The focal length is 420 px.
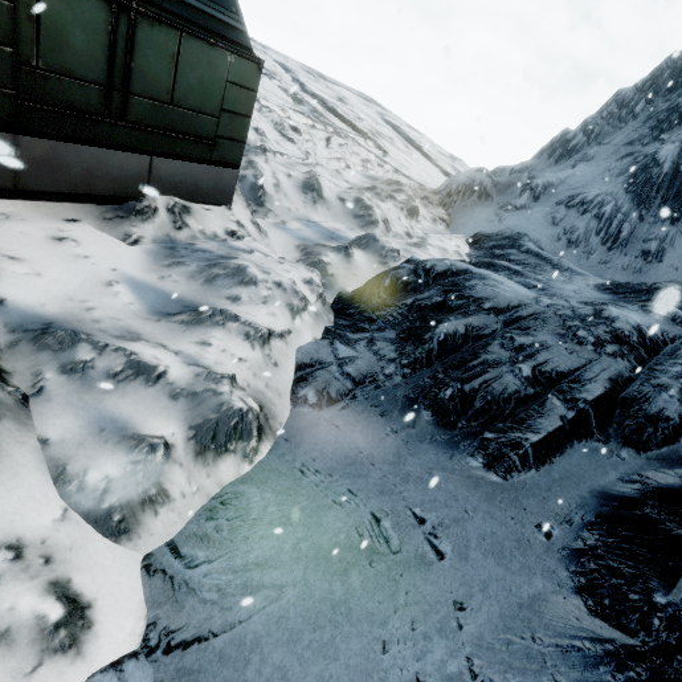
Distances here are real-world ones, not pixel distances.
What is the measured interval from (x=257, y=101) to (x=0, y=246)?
16632mm

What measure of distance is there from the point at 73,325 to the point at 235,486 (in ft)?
8.05

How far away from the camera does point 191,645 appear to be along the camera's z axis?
9.88 ft

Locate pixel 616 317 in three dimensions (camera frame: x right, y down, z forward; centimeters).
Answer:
(456, -39, 690)

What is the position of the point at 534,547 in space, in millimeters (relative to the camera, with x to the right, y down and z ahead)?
(1879, 2004, 4048)

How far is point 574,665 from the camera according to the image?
3.20 meters

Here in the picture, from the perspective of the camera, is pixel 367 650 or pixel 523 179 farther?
pixel 523 179

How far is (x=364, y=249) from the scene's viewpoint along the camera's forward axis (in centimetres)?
967

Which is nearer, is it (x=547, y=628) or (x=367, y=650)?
(x=367, y=650)

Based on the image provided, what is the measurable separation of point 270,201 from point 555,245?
12647 mm

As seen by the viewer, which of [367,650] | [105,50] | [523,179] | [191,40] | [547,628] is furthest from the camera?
[523,179]

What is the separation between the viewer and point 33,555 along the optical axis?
2961 millimetres

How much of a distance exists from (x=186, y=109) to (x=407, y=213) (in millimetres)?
10378

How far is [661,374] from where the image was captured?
6124mm

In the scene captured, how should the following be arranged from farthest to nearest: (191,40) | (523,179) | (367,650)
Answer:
(523,179)
(191,40)
(367,650)

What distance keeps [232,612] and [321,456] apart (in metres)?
1.78

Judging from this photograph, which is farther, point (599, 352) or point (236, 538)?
point (599, 352)

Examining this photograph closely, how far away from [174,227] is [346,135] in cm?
1896

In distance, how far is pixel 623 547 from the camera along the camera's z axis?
3985 millimetres

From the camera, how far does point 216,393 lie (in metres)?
4.23

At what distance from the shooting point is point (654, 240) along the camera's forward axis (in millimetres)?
16388

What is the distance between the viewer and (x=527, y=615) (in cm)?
352

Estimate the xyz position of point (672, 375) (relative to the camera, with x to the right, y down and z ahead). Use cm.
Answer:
(485, 50, 608)
